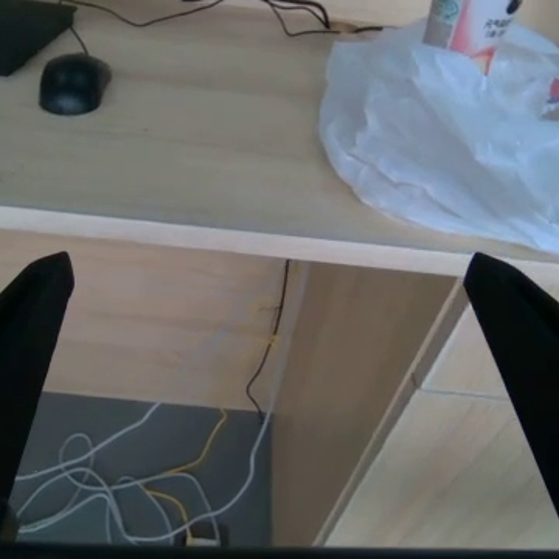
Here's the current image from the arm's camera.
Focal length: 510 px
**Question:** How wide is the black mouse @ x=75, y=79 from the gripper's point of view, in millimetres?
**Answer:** approx. 52 mm

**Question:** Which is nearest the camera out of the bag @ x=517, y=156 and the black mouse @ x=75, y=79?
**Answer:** the bag

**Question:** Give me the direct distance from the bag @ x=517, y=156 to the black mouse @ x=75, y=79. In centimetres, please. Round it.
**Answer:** approx. 33 cm

